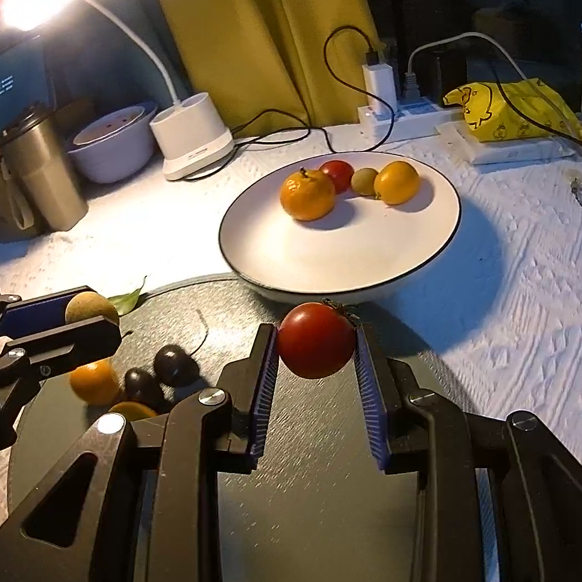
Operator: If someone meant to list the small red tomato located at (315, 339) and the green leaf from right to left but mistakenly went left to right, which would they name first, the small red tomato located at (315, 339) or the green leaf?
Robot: the green leaf
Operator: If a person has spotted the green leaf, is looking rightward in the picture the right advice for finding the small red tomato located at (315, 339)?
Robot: yes
